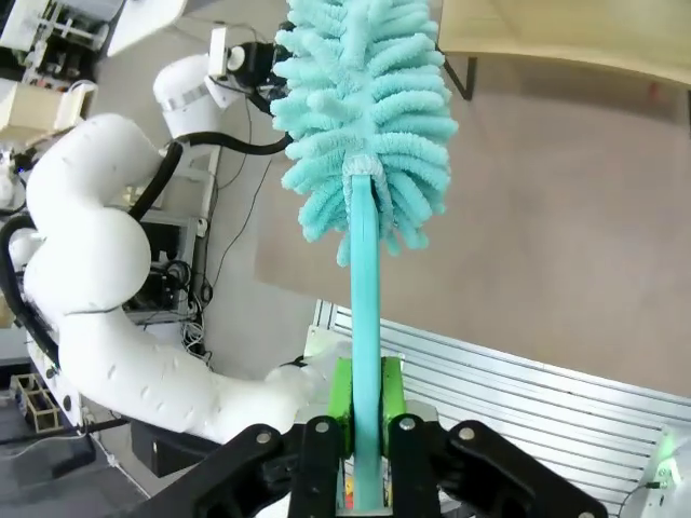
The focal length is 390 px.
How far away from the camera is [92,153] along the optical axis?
1.254 ft

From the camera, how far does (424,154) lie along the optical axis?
0.13 meters

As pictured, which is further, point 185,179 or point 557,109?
point 185,179

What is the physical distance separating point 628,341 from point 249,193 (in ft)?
6.32

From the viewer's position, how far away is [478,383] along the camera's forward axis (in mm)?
721

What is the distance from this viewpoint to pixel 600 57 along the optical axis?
345 millimetres

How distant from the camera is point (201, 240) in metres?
2.19

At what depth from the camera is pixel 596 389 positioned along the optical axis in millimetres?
600

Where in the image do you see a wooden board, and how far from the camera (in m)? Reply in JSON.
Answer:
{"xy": [561, 32], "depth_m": 0.367}

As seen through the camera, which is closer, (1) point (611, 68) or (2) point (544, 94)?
(1) point (611, 68)

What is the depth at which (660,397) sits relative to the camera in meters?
0.53

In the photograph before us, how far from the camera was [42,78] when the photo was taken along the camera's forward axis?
10.381 feet

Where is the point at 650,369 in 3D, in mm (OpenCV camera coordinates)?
(458, 151, 441)

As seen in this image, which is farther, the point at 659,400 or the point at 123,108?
the point at 123,108

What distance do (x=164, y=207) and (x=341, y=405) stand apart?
246.1 cm

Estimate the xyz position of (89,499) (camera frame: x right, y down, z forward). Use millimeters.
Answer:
(-2257, 2038, 2472)

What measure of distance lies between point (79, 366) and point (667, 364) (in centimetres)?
79.2
